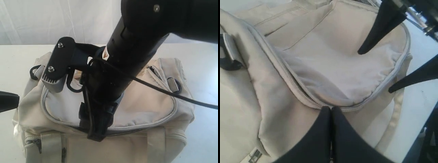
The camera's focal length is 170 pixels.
Q: Can you tell how far the spot at pixel (395, 131) is from the camera?
A: 37.8 centimeters
Q: What's the distance from my viewpoint to the spot at pixel (333, 27)?
A: 40.4 centimeters
Q: closer to camera: the spot at pixel (344, 36) or the spot at pixel (430, 49)?
A: The spot at pixel (344, 36)
Q: From this vantage point, how far off is the spot at pixel (414, 117)?
A: 41.3 centimeters
Q: If you stretched a string from the spot at pixel (327, 10) straight to the spot at pixel (430, 49), how long would it be?
A: 42.2 centimeters
Q: If I'm looking through this camera, how far away is the spot at pixel (248, 20)?
A: 41.3 centimeters
Q: How far is it from the spot at pixel (333, 27) over to the spot at pixel (414, 117)?
A: 29.3 centimeters
Q: the depth at the spot at pixel (327, 10)?
A: 42.3 centimeters
